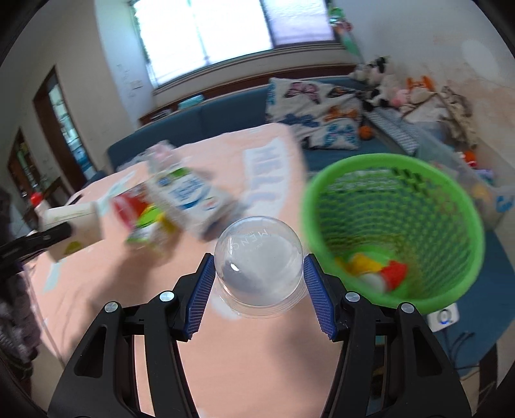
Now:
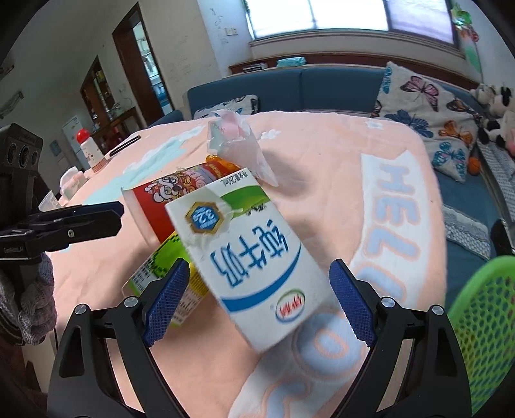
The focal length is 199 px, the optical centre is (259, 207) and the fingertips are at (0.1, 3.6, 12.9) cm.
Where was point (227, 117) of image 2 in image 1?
[158, 150]
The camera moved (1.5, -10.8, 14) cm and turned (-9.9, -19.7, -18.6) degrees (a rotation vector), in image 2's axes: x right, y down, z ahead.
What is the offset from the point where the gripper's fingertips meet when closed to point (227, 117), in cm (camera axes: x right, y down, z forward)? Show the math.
Match in image 1: (158, 150)
Lens distortion: too large to triangulate
Estimated depth ≈ 22.4 cm
Right of the camera ≈ -3.9 cm
Down from the camera ≈ -11.0 cm
Offset = (right, down, depth) − fingertips = (-3.9, -11.0, 22.4) − (0.1, 3.6, 12.9) = (-4.0, -14.6, 9.5) cm
Between the fingers? no
